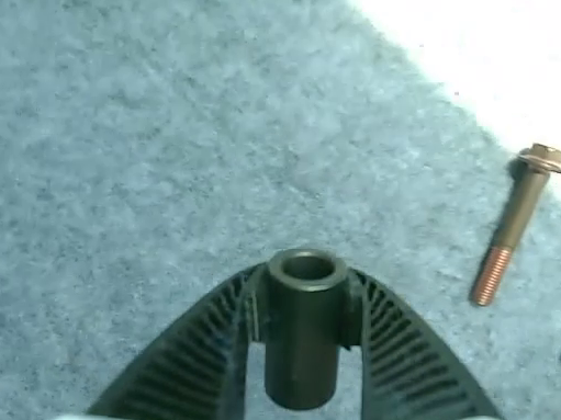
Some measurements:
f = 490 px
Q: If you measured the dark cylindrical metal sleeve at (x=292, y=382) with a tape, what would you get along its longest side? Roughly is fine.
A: 4 centimeters
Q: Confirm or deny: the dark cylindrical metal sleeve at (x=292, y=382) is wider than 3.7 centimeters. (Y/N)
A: N
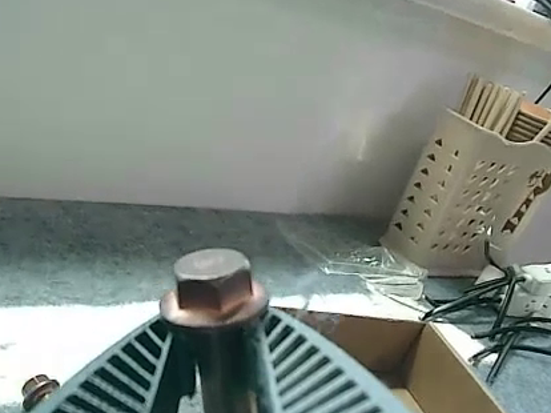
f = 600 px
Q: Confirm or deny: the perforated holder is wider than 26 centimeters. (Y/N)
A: N
